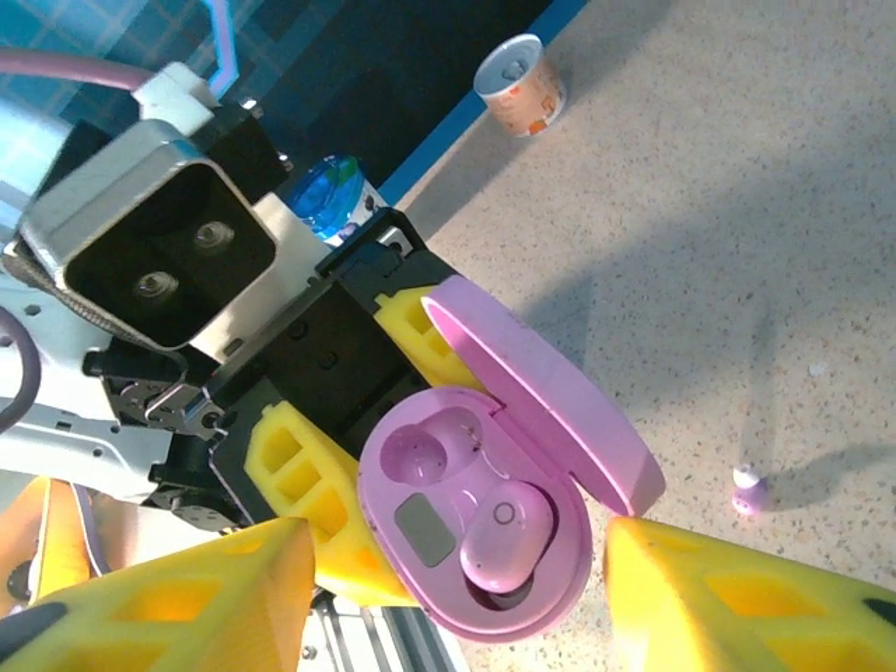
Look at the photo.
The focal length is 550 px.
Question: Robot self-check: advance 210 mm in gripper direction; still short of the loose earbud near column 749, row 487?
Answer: nope

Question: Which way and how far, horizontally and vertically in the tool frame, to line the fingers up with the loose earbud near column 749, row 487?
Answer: 158 mm to the right, then 126 mm down

